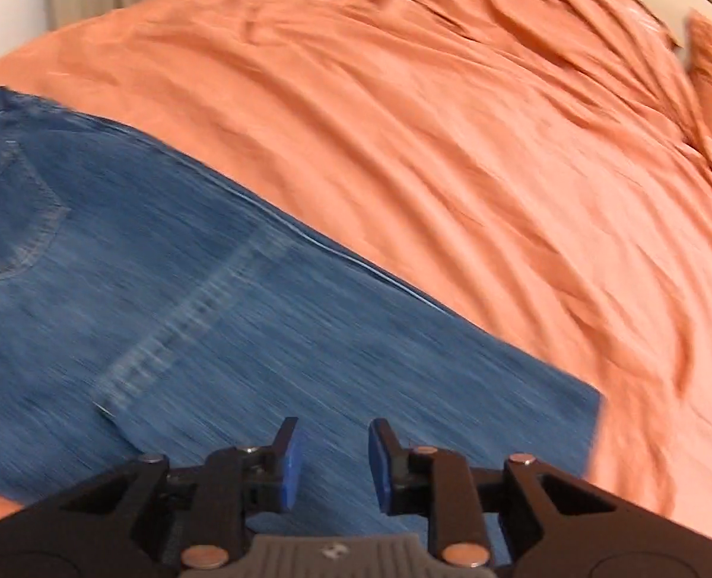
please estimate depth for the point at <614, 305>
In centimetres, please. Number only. 34.6
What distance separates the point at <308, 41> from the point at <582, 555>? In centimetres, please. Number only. 63.0
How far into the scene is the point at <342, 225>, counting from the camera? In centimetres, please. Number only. 34.2
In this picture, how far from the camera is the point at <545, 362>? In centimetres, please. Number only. 28.1
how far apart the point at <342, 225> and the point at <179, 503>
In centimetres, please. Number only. 28.2
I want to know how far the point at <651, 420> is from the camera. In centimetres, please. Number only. 28.2
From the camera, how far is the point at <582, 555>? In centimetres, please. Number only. 5.0
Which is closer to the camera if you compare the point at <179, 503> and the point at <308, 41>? point at <179, 503>
